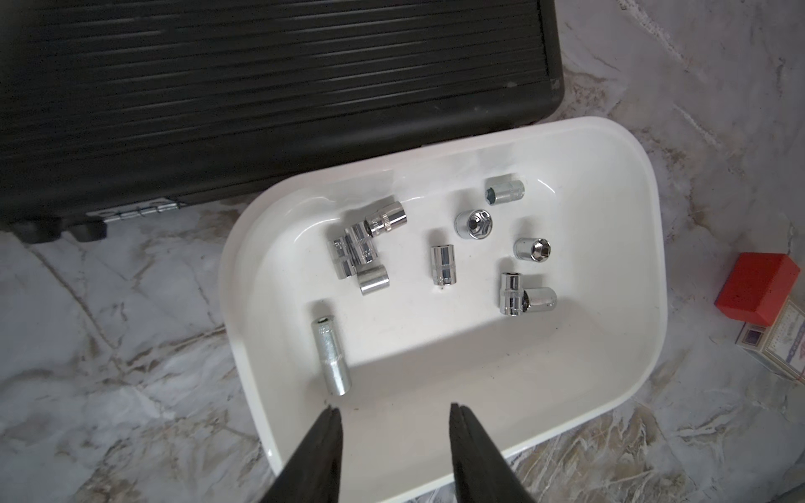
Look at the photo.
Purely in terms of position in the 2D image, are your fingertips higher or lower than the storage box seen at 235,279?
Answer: lower
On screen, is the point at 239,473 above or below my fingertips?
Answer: below
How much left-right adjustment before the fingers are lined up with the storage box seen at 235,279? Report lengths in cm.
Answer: left: 7.2
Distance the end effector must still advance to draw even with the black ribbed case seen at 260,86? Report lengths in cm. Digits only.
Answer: 7.7
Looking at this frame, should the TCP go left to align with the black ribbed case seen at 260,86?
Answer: yes
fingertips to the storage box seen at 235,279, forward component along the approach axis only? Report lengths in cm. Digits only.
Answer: 4.6
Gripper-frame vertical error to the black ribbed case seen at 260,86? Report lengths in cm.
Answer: up: 9.6
